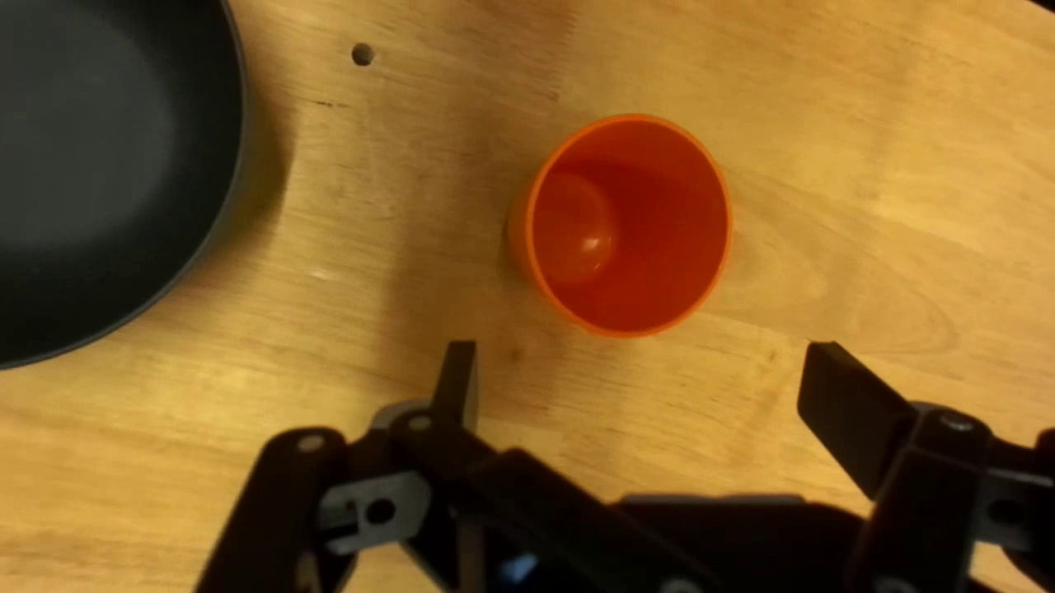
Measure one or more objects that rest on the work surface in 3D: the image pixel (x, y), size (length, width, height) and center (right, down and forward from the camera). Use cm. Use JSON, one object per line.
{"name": "orange plastic cup", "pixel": [625, 228], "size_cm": [7.7, 7.3, 8.6], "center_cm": [3.1, -2.7, 25.7]}

